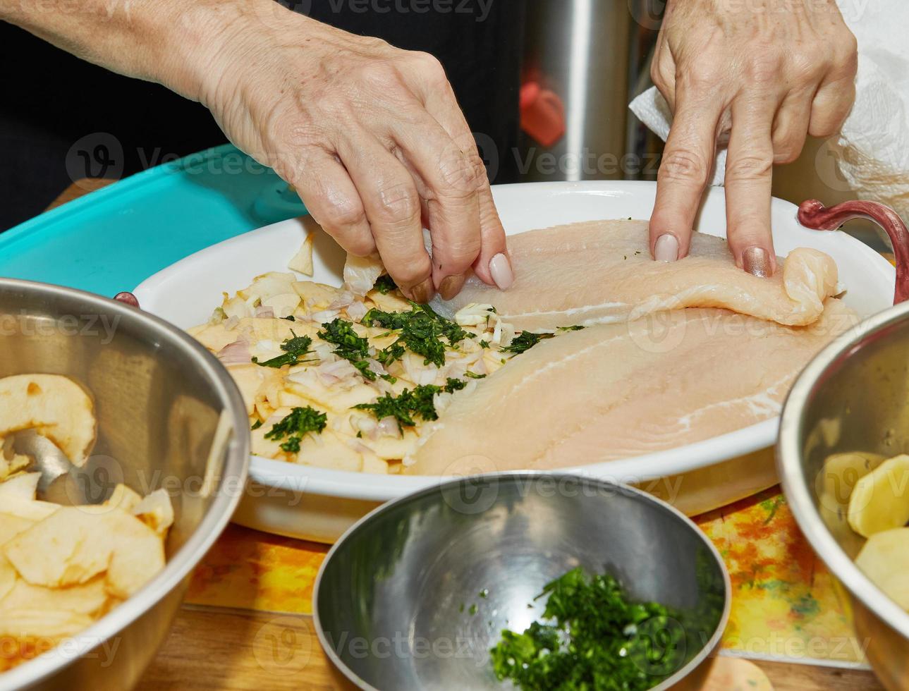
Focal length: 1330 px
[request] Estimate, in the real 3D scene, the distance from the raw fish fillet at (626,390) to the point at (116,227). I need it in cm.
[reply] Estimated: 35.0 cm.
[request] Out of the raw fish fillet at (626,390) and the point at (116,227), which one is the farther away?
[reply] I'd go with the point at (116,227).
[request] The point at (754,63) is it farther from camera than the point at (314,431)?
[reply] yes
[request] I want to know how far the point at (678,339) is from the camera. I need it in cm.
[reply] I'd say 62.8 cm.
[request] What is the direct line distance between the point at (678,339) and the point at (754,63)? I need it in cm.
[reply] Approximately 17.7 cm.
